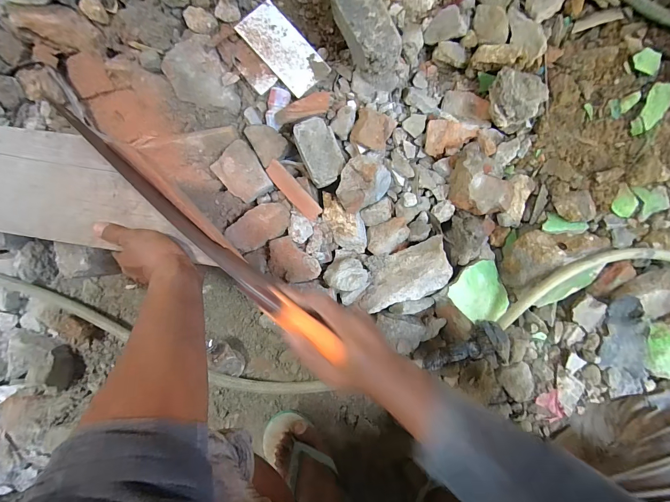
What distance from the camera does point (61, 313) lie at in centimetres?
62.0

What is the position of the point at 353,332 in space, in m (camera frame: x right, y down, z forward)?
(0.021, 0.089, 0.352)

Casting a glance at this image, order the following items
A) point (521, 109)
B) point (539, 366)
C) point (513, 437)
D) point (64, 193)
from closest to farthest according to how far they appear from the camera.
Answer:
point (513, 437) → point (64, 193) → point (521, 109) → point (539, 366)

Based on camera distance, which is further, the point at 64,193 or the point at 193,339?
the point at 64,193

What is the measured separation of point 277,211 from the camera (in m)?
0.600

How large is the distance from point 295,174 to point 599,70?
61.9 cm

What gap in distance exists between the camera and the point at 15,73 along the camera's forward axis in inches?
25.88

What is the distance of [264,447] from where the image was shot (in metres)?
0.629

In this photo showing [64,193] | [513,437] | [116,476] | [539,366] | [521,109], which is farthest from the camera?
[539,366]

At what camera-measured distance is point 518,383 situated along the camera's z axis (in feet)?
2.117

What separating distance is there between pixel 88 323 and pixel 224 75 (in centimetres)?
53.8

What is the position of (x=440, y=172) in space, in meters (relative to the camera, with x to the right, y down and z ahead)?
(0.209, -0.156, 0.637)

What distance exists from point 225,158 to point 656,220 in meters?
0.846

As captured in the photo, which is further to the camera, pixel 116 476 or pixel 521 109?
pixel 521 109

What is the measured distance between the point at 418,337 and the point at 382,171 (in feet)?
1.080

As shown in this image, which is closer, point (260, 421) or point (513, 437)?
point (513, 437)

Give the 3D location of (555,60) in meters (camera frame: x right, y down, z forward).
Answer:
(0.425, -0.368, 0.620)

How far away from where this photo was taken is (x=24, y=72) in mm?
648

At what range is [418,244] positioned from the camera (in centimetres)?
65.0

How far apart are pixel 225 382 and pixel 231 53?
2.012 ft

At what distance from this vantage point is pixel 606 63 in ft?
2.026

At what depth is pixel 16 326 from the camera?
2.252 ft

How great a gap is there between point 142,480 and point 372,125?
58.0 cm
